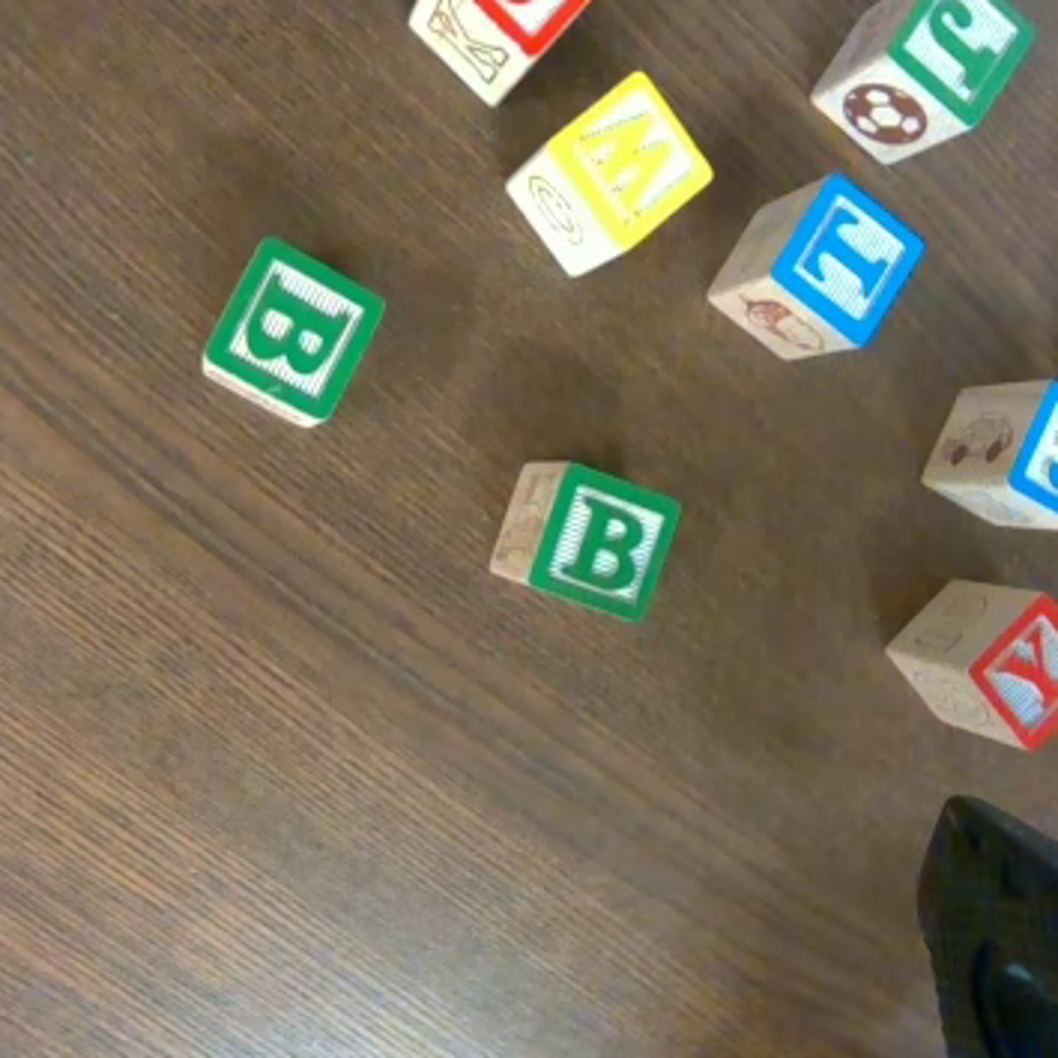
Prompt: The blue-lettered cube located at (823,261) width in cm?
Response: Side to side, the width of the blue-lettered cube located at (823,261) is about 4.0 cm.

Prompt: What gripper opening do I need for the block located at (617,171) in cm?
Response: For the block located at (617,171), the width is 4.0 cm.

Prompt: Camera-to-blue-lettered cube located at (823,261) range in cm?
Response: The camera sees the blue-lettered cube located at (823,261) at a depth of 22.5 cm.

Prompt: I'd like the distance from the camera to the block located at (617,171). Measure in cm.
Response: From where the picture was taken, the block located at (617,171) is about 21.6 cm away.

